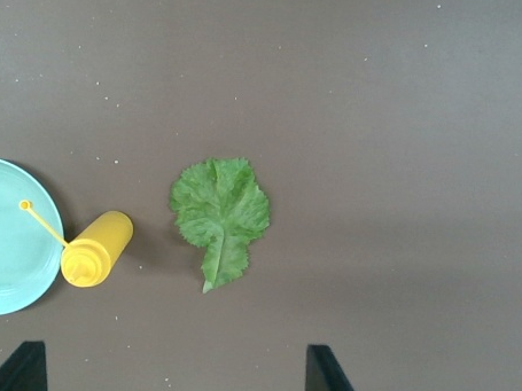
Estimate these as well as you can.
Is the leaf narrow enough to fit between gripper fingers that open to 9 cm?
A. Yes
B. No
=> B
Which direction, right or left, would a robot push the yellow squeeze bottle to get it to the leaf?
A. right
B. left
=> A
